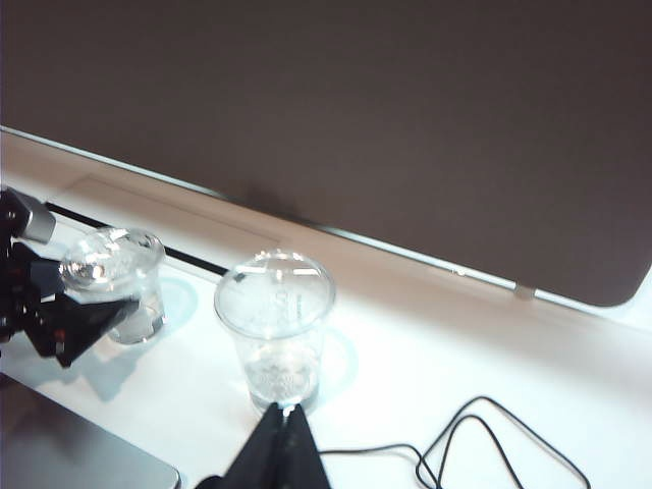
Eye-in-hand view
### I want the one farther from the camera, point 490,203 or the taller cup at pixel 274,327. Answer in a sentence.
Of the two, point 490,203 and the taller cup at pixel 274,327, the farther is point 490,203.

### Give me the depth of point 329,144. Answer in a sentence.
Seen from the camera, point 329,144 lies at a depth of 0.549 m.

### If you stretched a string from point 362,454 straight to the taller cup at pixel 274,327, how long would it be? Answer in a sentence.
The 3D distance between point 362,454 and the taller cup at pixel 274,327 comes to 0.160 m.

